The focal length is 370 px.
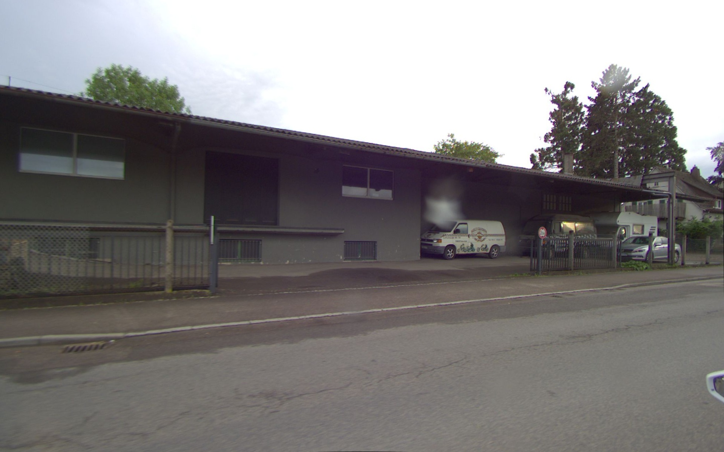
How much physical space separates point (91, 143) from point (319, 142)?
7.21 m

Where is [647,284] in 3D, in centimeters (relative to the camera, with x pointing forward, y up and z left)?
(1194, -174, -910)

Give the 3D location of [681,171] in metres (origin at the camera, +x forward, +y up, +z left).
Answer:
(46.80, 6.89, -39.99)

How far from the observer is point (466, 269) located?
13.8m

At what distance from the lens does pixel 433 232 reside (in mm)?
17743

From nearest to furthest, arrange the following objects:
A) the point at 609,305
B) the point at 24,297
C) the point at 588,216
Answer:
1. the point at 24,297
2. the point at 609,305
3. the point at 588,216

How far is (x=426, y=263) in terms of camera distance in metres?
14.7

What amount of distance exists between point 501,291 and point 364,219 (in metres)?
7.35

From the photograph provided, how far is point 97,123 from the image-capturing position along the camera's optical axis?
38.0ft

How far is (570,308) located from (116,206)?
13.1 meters

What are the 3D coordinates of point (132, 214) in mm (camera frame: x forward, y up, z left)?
(12012, 445, 7500)

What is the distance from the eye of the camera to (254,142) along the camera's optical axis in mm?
13833

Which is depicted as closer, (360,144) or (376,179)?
(360,144)

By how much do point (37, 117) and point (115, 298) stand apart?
7254 mm

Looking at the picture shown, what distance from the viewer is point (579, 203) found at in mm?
25791

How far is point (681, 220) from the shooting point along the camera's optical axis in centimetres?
4169

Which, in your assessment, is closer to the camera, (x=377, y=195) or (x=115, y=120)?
(x=115, y=120)

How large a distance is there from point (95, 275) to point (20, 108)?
586 cm

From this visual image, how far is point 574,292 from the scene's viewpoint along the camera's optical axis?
10.3 metres

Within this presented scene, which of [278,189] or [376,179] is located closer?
[278,189]

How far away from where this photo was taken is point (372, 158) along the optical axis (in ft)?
43.0

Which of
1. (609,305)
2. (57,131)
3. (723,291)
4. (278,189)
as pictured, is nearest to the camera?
(609,305)

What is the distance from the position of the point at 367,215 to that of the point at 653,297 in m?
10.1
